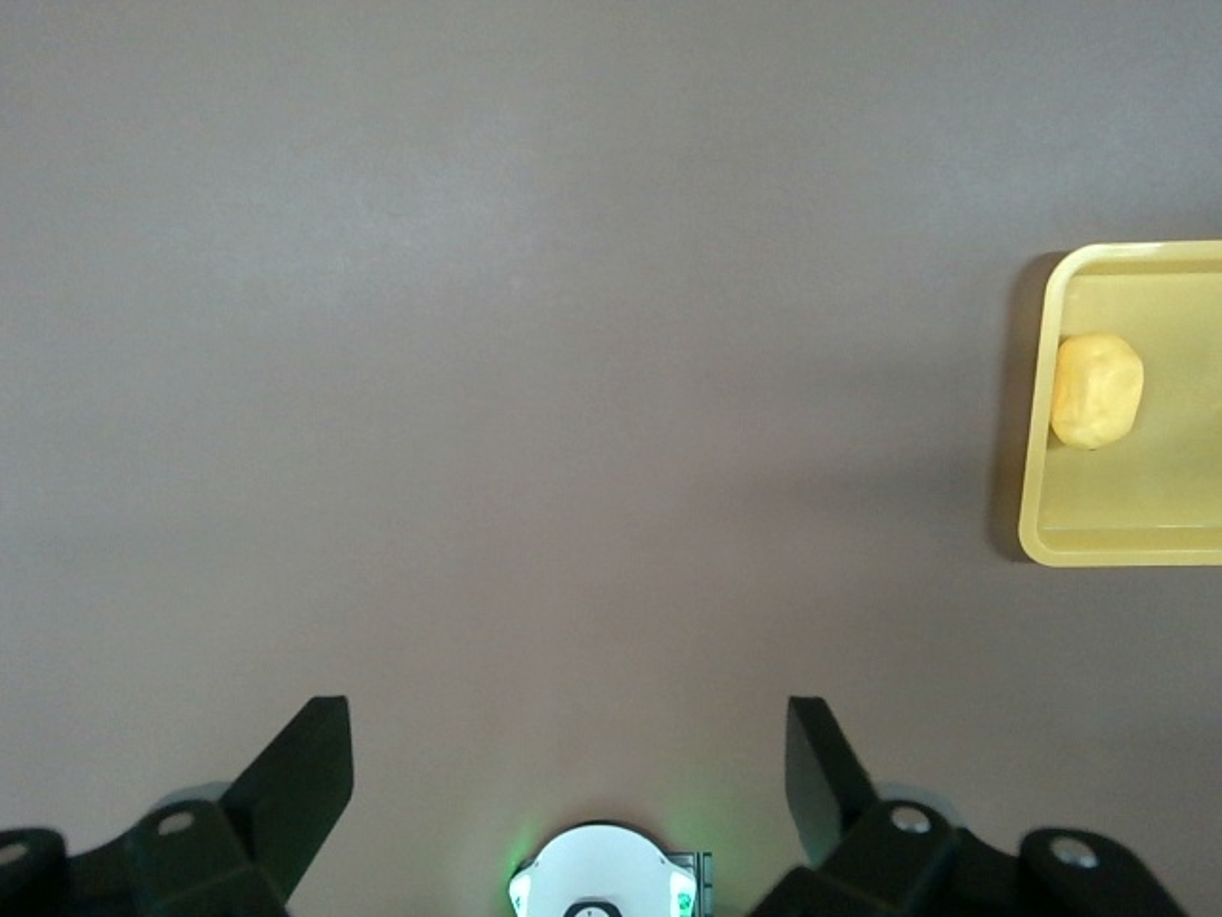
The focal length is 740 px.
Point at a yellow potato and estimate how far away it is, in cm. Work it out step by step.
Position in the image: (1100, 373)
Endpoints: (1094, 448), (1101, 332)
Size in pixels = √((1101 - 1094)² + (448 - 332)²) = 116 px
Actual size ≈ 9.1 cm
Depth = focal length · actual size / size in pixels = 740 · 9.1 / 116 = 58.1 cm
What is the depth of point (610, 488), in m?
0.642
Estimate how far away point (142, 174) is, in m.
0.597
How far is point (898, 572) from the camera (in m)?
0.649
